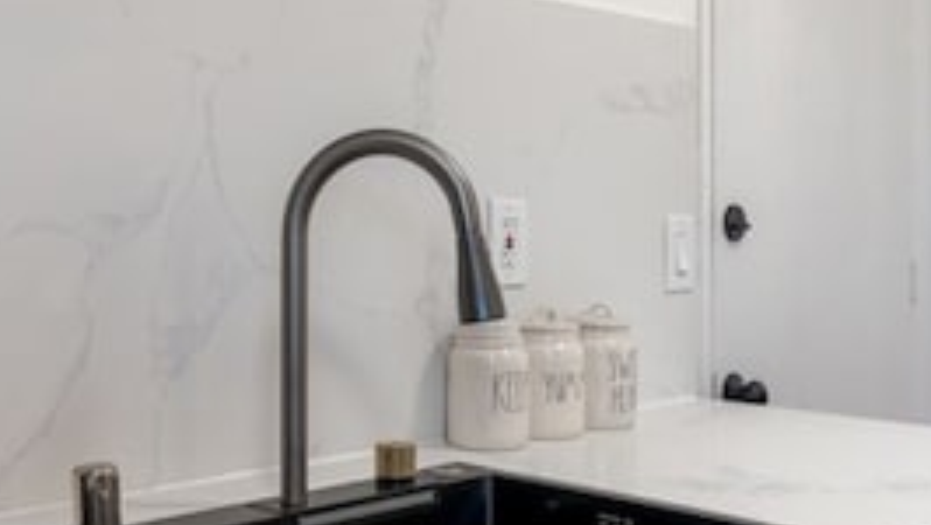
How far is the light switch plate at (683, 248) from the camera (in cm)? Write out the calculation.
Edges: (681, 212), (681, 294)
True span ~ 13.4 cm
Apparent span = 294 - 212 = 82 px
Focal length ~ 1220 px
Depth = focal length * true span / apparent span = 1220 * 13.4 / 82 = 199.4 cm
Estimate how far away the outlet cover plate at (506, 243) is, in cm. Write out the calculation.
Edges: (507, 197), (512, 290)
True span ~ 13.1 cm
Apparent span = sqrt((512 - 507)**2 + (290 - 197)**2) = 93 px
Depth = focal length * true span / apparent span = 1220 * 13.1 / 93 = 171.8 cm
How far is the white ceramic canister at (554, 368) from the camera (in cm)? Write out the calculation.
Edges: (551, 312), (559, 439)
True span ~ 17.1 cm
Apparent span = sqrt((559 - 551)**2 + (439 - 312)**2) = 127 px
Depth = focal length * true span / apparent span = 1220 * 17.1 / 127 = 164.3 cm
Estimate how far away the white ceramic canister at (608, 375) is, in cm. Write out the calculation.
Edges: (605, 305), (615, 430)
True span ~ 17.6 cm
Apparent span = sqrt((615 - 605)**2 + (430 - 305)**2) = 125 px
Depth = focal length * true span / apparent span = 1220 * 17.6 / 125 = 171.8 cm
